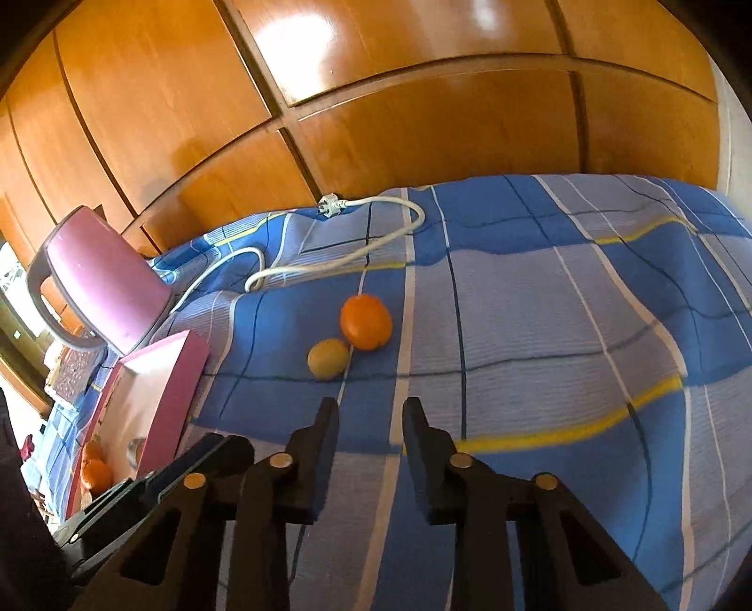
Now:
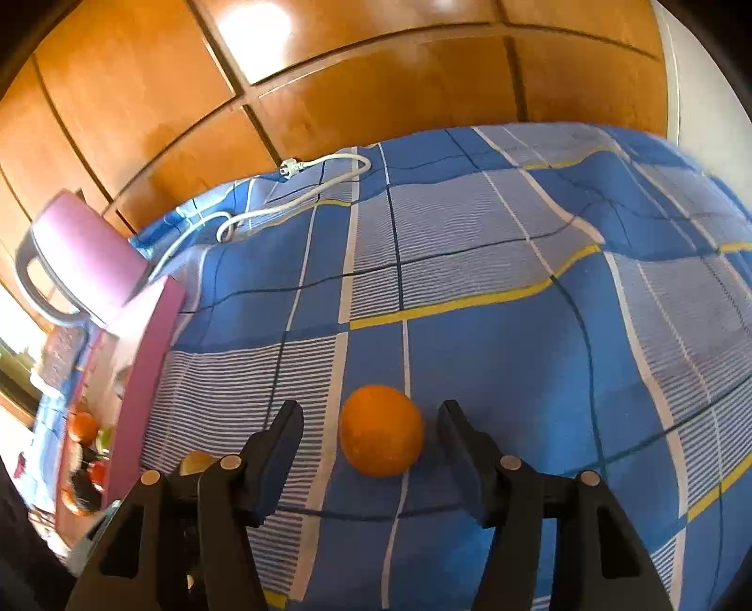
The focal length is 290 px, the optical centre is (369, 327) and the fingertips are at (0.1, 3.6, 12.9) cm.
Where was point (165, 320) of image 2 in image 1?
[185, 384]
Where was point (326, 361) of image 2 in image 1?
[372, 490]
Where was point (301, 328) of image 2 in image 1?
[344, 438]
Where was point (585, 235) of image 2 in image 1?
[667, 353]
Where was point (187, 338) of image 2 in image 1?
[210, 410]
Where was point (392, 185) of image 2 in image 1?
[453, 249]
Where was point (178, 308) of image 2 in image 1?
[202, 368]
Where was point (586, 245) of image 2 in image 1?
[669, 375]
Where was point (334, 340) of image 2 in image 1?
[383, 465]
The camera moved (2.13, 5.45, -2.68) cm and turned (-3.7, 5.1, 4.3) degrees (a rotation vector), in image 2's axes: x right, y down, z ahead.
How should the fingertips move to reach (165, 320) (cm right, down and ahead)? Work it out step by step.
Same point in image 1: (185, 384)
Lens distortion: too large to triangulate
Depth by eye ≈ 22.7 cm
Right of the camera ≈ -19.5 cm
Down from the camera ≈ -0.7 cm
From the fingertips = (right, down, depth) − fingertips = (-19.5, -0.7, 22.7) − (0.1, 3.6, 12.9) = (-19.6, -4.3, 9.8) cm
Between the fingers? no
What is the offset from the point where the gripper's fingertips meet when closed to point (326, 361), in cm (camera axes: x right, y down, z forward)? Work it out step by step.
Same point in image 1: (372, 490)
Lens distortion: too large to triangulate
Depth by eye ≈ 16.4 cm
Right of the camera = (x − centre x) × depth / focal length = (326 − 369) × 16.4 / 290 = -2.4 cm
Down from the camera = (y − centre y) × depth / focal length = (361 − 327) × 16.4 / 290 = 1.9 cm
From the fingertips = (right, down, depth) − fingertips = (-2.4, 1.9, 16.4) − (0.1, 3.6, 12.9) = (-2.5, -1.7, 3.5) cm
Between the fingers? no
